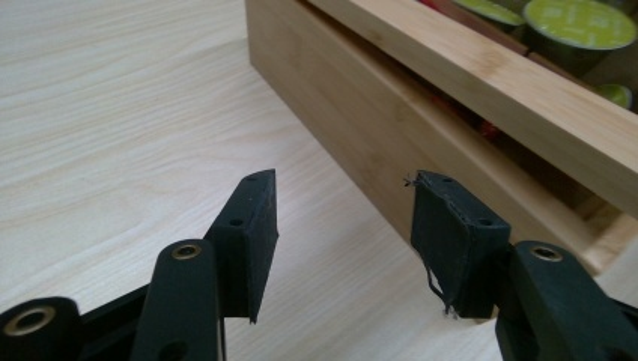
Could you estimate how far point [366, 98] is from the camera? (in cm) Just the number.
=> 15.3
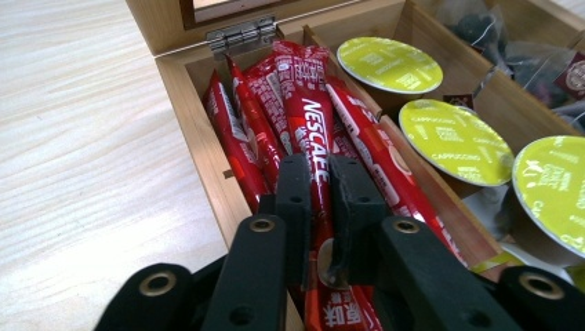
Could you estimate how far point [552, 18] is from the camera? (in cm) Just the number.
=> 17.4
